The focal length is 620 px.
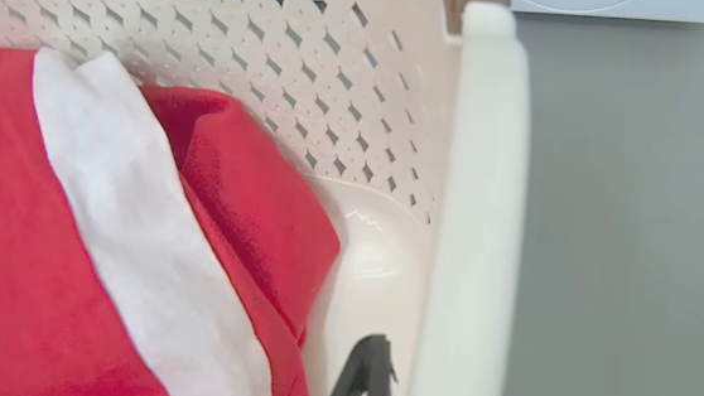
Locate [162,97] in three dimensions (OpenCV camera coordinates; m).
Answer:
(-0.063, -0.033, 0.214)

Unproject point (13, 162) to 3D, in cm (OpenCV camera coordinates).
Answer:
(-10.2, -1.0, 19.5)

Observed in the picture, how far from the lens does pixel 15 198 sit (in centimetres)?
19.2

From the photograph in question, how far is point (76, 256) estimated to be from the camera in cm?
18.5

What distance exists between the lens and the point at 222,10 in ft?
0.63

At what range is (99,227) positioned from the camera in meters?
0.18

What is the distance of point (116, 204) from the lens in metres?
0.19

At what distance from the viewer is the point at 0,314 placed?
0.19m

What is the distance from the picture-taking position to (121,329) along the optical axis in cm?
17.7

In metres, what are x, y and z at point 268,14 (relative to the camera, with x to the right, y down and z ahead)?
(-0.024, -0.054, 0.188)

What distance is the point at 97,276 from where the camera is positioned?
18.1cm

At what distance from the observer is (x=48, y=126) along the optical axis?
194mm
